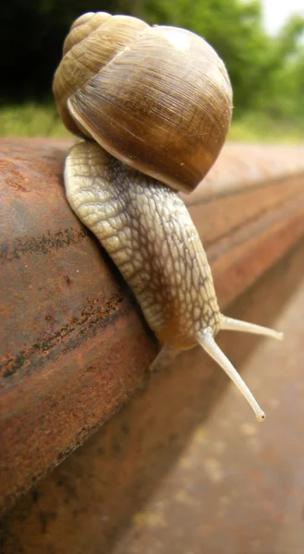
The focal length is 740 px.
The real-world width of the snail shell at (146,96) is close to 0.038 m.
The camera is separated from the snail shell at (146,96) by 0.145 m.
